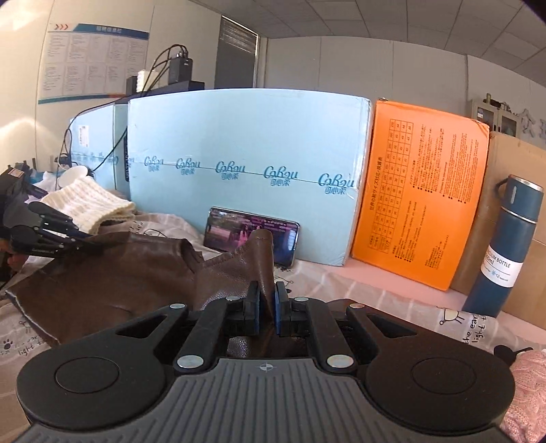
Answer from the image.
The phone at pixel (230, 229) has a depth from the camera of 42.7 cm.
Between the orange box at pixel (420, 194) and the wall chart at pixel (94, 63), the more distant from the lens is the wall chart.
Weighing the spot at pixel (282, 326) against the large light-blue box at pixel (246, 150) for camera distance, the nearer is the spot at pixel (282, 326).
The spot at pixel (363, 267) is at a depth of 41.2 cm.
